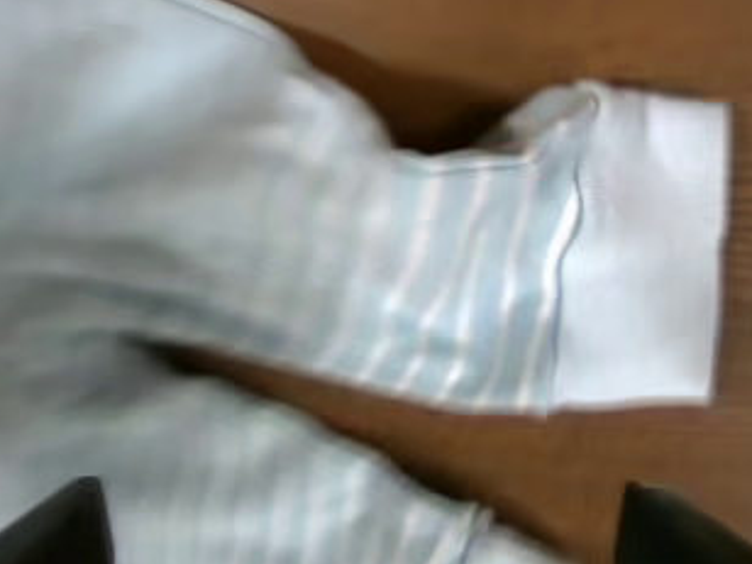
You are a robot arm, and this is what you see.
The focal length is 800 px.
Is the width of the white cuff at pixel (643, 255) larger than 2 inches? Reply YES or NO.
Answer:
NO
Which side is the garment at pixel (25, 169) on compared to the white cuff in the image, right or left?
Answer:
left
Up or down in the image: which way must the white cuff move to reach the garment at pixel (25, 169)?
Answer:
up
